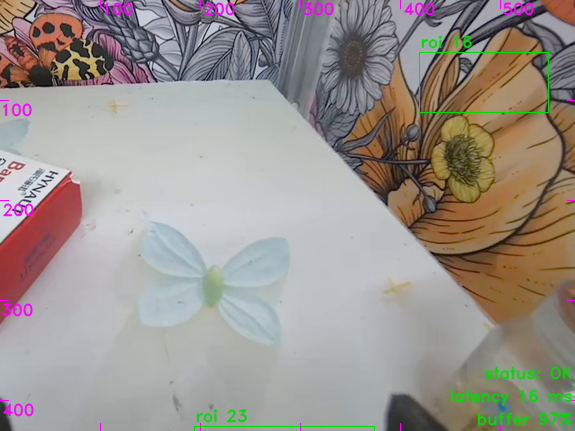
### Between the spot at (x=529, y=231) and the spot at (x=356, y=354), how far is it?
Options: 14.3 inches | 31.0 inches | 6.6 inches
6.6 inches

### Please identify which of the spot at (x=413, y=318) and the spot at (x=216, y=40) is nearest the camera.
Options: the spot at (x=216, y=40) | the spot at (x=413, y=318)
the spot at (x=413, y=318)

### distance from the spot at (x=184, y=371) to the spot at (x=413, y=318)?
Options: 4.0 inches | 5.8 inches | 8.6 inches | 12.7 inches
5.8 inches

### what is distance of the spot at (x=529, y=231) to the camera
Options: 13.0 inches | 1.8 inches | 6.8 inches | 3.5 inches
13.0 inches

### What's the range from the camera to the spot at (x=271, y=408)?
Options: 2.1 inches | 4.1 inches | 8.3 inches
8.3 inches

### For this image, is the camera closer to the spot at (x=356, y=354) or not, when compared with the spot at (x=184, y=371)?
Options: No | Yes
No

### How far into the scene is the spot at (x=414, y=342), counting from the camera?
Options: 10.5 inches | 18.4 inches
10.5 inches

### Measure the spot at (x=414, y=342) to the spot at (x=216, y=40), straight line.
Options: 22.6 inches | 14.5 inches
14.5 inches

